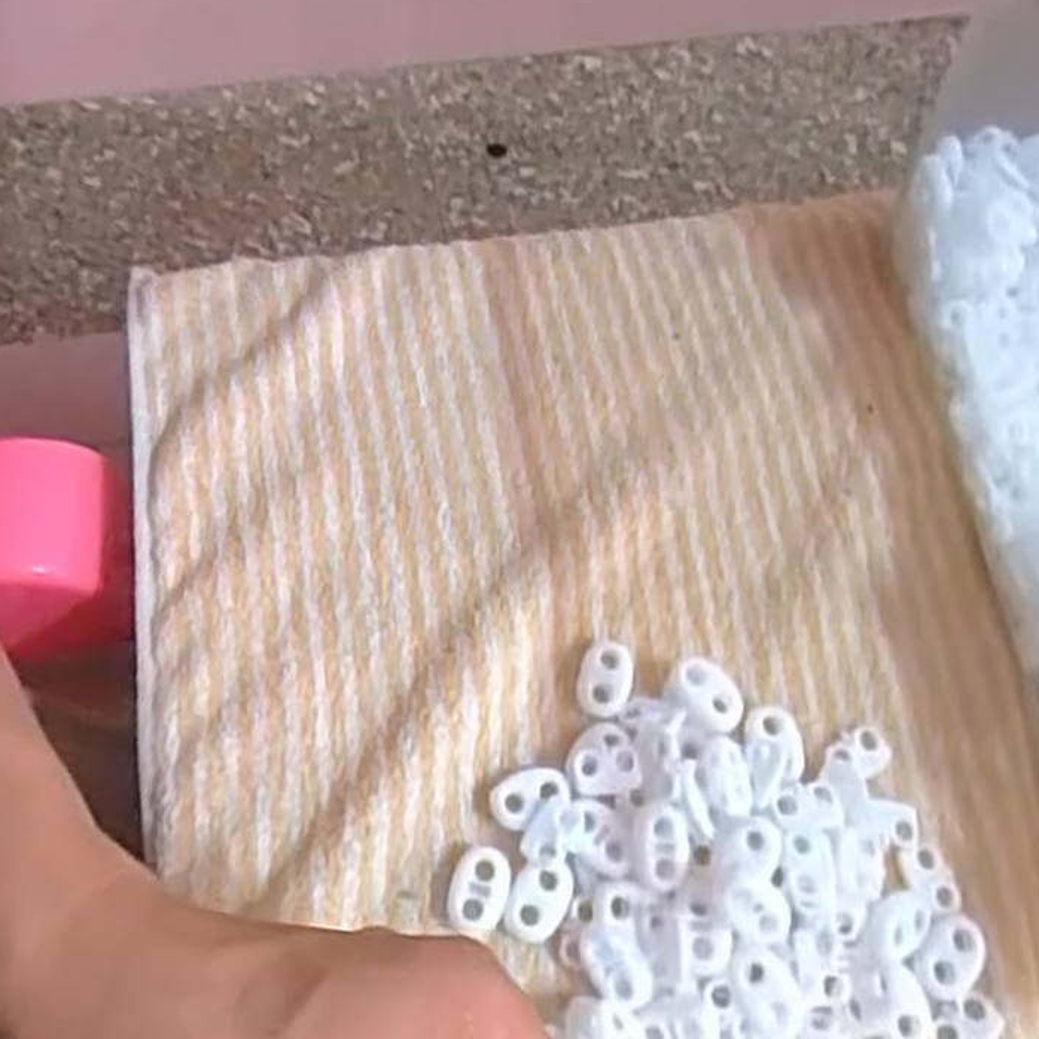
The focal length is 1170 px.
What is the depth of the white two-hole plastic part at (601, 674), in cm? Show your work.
Edges: (605, 640), (605, 719)
True size ≈ 2.3 cm
Size in pixels = 719 − 640 = 79 px
Distance from the camera = focal length × true size ÷ size in pixels = 1170 × 2.3 ÷ 79 = 34.1 cm
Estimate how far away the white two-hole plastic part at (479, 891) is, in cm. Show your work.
Edges: (490, 845), (466, 934)
True size ≈ 2.5 cm
Size in pixels = √((490 − 466)² + (934 − 845)²) = 92 px
Distance from the camera = focal length × true size ÷ size in pixels = 1170 × 2.5 ÷ 92 = 31.8 cm
